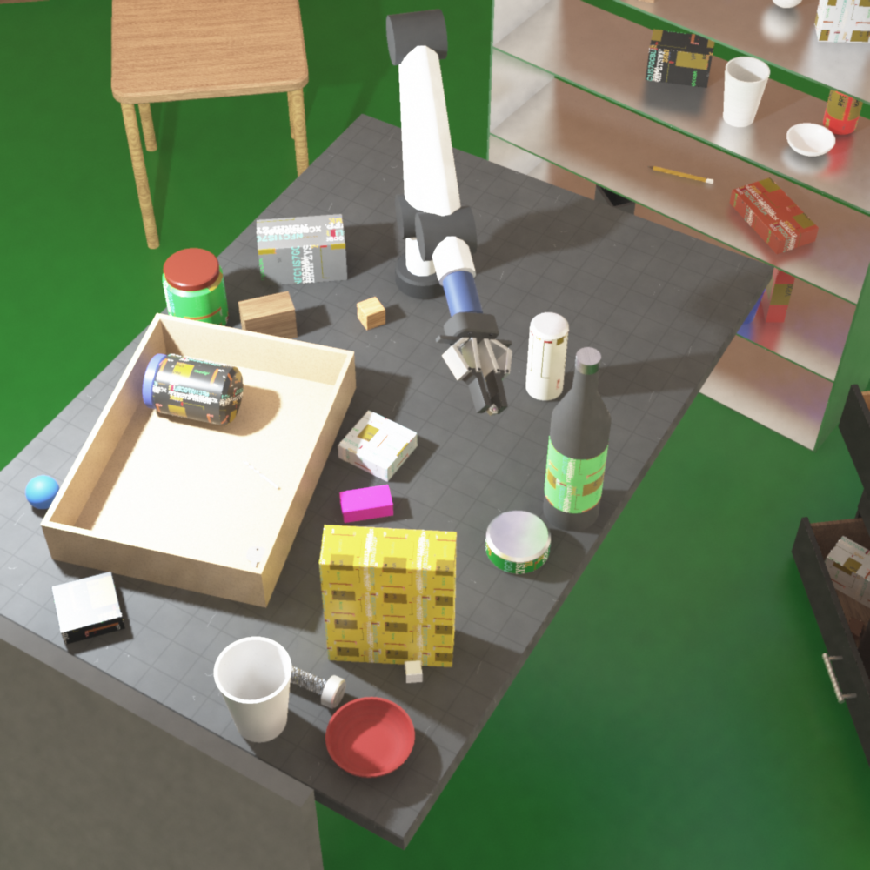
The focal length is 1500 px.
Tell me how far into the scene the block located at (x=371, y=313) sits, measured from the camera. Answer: around 224 centimetres
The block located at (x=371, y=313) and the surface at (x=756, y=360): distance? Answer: around 143 centimetres
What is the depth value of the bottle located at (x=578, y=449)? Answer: around 189 centimetres
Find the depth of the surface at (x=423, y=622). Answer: around 180 centimetres
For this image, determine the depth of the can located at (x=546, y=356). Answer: around 209 centimetres
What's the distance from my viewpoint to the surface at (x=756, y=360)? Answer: around 341 centimetres
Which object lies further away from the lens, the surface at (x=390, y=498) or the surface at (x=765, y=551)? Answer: the surface at (x=765, y=551)
